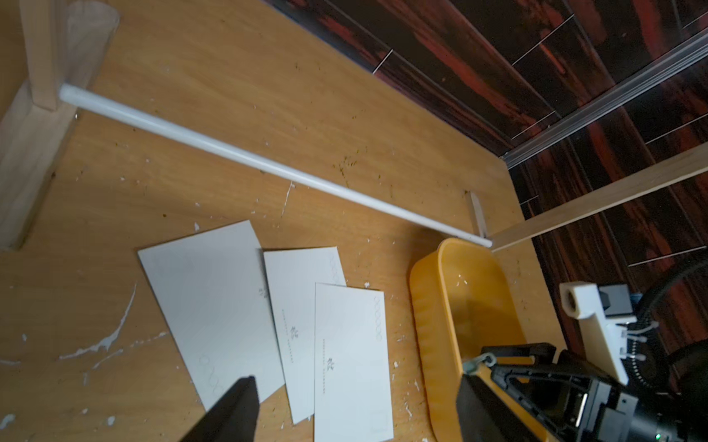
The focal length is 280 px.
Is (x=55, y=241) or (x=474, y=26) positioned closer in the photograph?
(x=55, y=241)

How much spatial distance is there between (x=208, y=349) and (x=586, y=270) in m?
0.77

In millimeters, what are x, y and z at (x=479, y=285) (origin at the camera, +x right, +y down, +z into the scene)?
(194, 94, 431)

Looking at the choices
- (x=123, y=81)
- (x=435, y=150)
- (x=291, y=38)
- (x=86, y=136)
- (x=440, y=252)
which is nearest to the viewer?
(x=86, y=136)

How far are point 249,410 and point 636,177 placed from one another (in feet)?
1.64

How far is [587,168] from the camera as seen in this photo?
672mm

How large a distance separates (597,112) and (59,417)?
3.172ft

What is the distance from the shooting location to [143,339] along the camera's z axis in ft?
0.64

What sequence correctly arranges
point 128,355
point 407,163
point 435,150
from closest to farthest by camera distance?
point 128,355 → point 407,163 → point 435,150

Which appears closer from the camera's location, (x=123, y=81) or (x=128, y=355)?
(x=128, y=355)

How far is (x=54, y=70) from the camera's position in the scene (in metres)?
0.19

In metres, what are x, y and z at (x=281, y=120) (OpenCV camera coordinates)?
(-0.090, -0.117, 0.355)

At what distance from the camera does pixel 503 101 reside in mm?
658

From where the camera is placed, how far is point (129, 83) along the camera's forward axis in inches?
10.26

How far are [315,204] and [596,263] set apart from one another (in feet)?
2.17

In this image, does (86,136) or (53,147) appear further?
(86,136)

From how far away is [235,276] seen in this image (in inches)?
9.78

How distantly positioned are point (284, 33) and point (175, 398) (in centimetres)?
44.1

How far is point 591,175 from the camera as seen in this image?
0.66m

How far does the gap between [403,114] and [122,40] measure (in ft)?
1.38

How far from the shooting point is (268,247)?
0.28 m

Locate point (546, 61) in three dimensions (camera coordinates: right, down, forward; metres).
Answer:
(0.388, -0.300, 0.578)

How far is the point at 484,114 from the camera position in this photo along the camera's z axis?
2.268ft
